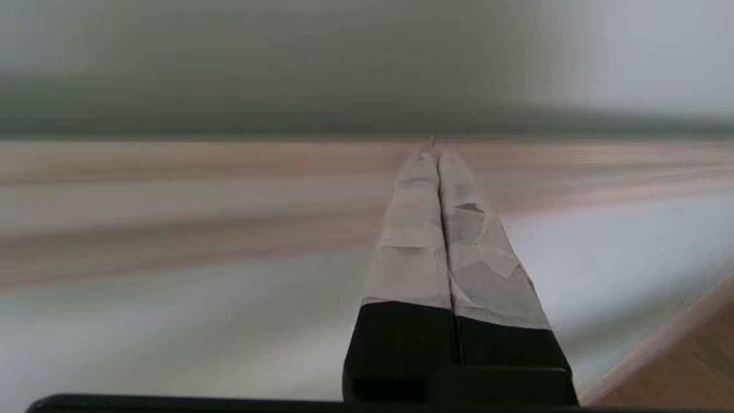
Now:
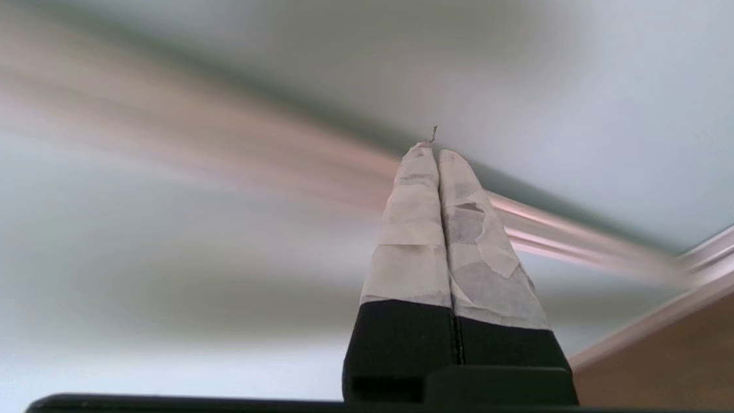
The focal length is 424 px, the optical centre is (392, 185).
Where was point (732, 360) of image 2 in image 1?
out of view
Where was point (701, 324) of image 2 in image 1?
out of view
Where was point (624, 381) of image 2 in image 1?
[711, 366]
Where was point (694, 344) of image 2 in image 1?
out of view
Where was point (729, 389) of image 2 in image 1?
out of view
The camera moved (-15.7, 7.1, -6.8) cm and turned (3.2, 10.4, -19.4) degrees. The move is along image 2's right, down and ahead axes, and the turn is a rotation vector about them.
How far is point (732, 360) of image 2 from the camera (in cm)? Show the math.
Match in image 1: out of view, so can't triangulate
Estimated depth ~ 57.7 cm
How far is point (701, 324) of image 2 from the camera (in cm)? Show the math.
Match in image 1: out of view, so can't triangulate
Estimated depth ~ 61.0 cm
